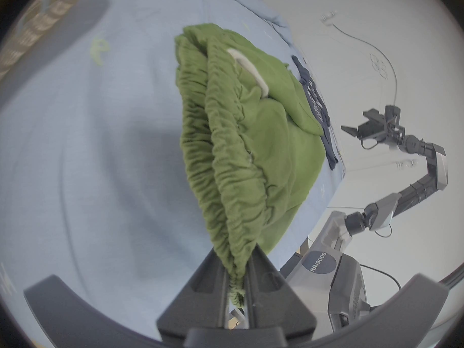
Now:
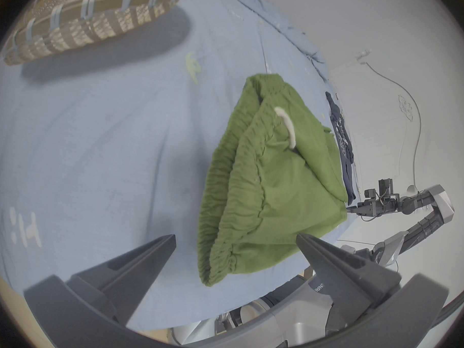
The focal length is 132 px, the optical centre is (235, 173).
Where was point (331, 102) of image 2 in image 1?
[299, 65]
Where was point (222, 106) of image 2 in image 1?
[137, 80]
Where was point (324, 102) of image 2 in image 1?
[291, 65]
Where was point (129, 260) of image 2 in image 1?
on the gripper
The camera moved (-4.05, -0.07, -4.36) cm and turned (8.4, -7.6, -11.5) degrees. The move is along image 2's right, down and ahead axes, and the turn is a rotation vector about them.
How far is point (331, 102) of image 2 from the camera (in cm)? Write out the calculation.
Same point in image 1: (299, 65)
Lens distortion: too large to triangulate
Estimated depth ~ 57.3 cm
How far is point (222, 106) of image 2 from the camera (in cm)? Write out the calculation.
Same point in image 1: (137, 80)
Lens distortion: too large to triangulate
Estimated depth ~ 14.8 cm
